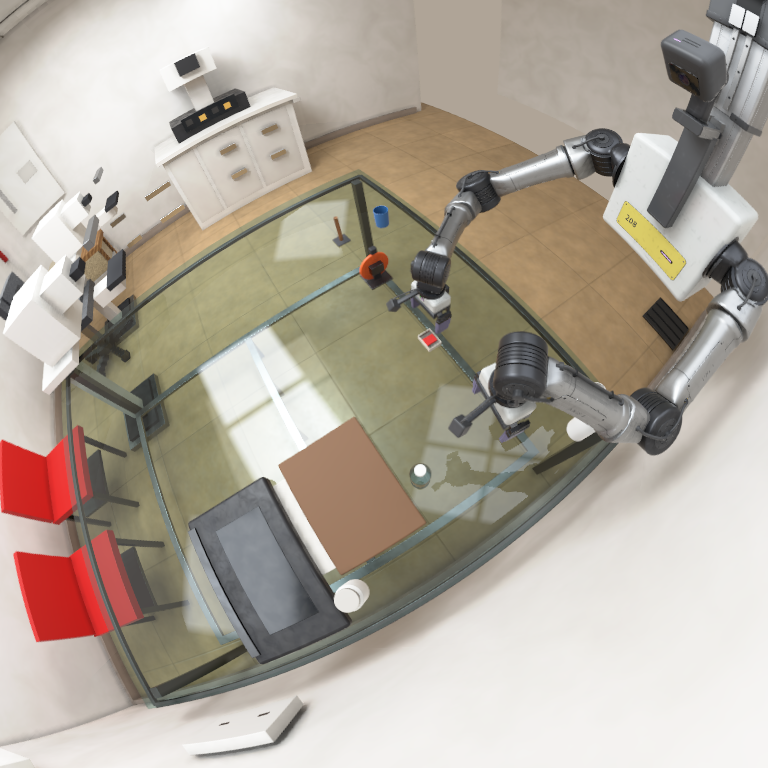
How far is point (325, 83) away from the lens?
253.0cm

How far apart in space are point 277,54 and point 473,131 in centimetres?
230.1

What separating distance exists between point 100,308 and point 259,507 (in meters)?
2.528

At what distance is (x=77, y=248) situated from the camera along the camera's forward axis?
149.3 centimetres

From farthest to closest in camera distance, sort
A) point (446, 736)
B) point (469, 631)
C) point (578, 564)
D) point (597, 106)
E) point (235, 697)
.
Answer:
point (597, 106) → point (235, 697) → point (469, 631) → point (578, 564) → point (446, 736)

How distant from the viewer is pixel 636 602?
11.30 inches

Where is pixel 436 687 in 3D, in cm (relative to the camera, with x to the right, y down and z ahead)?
(9.2, 53.2, 41.3)

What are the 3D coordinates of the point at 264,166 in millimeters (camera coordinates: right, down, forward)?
(-1107, -2015, 2522)

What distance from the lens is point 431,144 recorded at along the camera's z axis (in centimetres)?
288.9

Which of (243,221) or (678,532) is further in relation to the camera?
(243,221)

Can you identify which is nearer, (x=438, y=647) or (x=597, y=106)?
(x=438, y=647)

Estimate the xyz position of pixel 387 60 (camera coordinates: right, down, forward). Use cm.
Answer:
(4.0, -367.6, 255.5)

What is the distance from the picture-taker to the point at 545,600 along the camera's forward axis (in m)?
0.503

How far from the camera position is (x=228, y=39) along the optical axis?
1.630 meters

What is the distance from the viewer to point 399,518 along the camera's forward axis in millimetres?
797

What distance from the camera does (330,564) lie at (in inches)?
30.25

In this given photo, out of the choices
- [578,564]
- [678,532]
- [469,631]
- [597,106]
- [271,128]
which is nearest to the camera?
[678,532]

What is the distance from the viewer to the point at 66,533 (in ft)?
4.895

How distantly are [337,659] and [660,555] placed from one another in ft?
3.565

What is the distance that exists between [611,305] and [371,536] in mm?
2132

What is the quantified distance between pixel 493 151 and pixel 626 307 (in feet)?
7.048

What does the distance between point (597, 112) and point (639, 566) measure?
4852 mm

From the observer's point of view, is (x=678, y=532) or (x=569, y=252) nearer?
(x=678, y=532)
